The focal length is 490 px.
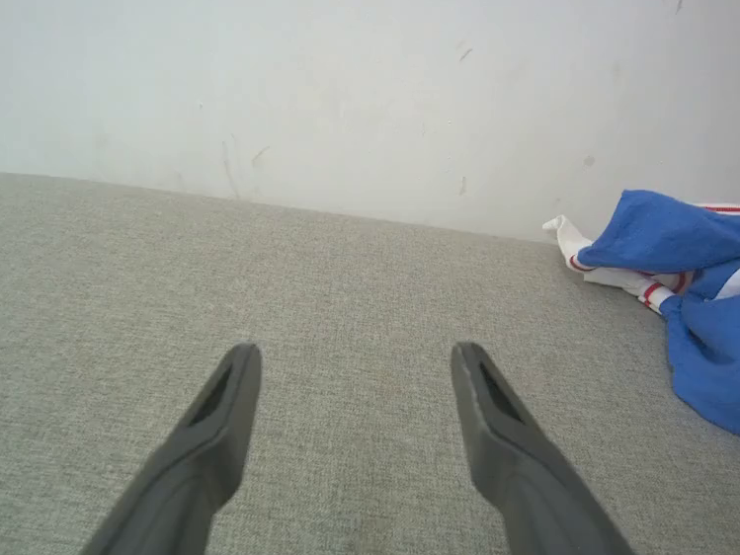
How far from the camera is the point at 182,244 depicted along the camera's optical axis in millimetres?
338

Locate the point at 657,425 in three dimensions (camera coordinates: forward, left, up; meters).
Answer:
(0.239, -0.142, -0.073)

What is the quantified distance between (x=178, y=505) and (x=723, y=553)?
21.9 cm

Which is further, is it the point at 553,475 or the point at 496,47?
the point at 496,47

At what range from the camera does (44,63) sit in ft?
1.679

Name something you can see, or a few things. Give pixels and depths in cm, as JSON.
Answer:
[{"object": "white wall", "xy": [239, 63], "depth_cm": 49.9}]

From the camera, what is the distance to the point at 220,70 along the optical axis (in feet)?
1.655

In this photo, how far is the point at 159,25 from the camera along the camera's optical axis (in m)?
0.483

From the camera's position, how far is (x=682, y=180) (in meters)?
0.528

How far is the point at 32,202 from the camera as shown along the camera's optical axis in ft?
1.238

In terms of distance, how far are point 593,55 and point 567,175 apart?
12.2 cm

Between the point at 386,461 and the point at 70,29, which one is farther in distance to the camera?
the point at 70,29

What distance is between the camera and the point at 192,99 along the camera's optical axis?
0.524 m

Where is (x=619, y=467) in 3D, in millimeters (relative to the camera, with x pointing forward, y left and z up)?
(214, -111, -85)

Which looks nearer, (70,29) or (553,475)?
(553,475)

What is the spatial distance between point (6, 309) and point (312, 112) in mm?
353

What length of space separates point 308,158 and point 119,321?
0.339 metres

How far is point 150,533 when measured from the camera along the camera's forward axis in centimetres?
6.3
